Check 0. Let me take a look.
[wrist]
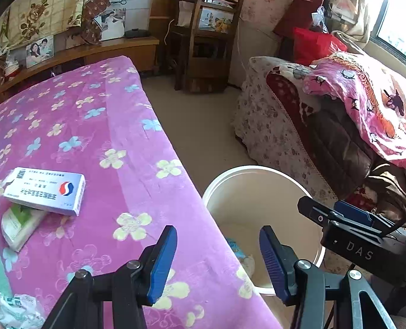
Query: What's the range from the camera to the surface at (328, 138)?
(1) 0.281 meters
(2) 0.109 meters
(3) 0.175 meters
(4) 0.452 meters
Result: (4) 0.452 meters
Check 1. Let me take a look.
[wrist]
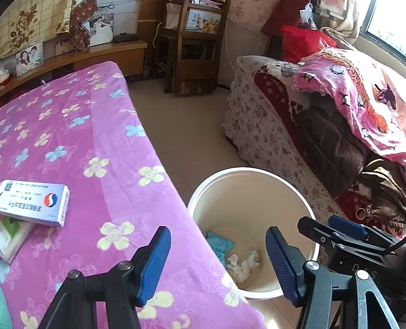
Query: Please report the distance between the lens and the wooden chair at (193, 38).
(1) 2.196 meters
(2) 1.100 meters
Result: (2) 1.100 meters
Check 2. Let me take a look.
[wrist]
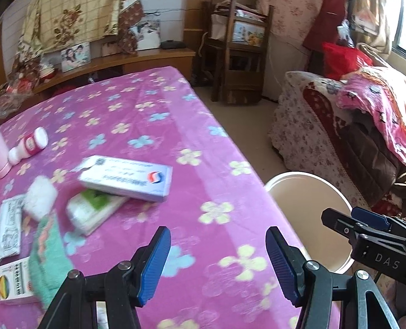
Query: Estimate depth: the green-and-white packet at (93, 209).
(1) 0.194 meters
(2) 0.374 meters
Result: (1) 0.194 meters
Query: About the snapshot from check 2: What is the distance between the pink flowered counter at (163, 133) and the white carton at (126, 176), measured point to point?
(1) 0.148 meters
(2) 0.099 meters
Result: (1) 0.148 meters
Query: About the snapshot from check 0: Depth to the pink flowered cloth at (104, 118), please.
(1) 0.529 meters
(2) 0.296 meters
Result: (2) 0.296 meters
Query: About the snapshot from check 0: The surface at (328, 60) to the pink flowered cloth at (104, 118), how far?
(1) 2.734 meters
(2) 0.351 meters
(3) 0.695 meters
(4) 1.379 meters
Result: (3) 0.695 meters
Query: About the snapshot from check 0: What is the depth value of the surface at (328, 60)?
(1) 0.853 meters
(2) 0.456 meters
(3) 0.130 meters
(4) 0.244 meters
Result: (2) 0.456 meters
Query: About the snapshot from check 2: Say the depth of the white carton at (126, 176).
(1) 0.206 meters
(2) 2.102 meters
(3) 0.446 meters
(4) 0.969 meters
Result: (1) 0.206 meters
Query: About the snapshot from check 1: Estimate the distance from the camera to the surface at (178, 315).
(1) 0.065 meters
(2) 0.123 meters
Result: (2) 0.123 meters
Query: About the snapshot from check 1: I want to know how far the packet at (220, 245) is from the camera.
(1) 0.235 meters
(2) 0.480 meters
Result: (2) 0.480 meters
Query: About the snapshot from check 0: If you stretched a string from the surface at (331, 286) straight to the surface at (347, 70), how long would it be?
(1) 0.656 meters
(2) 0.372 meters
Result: (1) 0.656 meters
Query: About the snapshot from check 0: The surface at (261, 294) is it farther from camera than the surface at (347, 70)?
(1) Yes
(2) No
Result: (2) No
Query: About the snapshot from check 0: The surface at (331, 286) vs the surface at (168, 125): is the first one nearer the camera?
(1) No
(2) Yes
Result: (2) Yes
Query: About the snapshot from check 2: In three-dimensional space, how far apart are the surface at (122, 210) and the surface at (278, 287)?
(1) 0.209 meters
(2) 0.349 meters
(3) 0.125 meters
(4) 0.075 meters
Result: (1) 0.209 meters
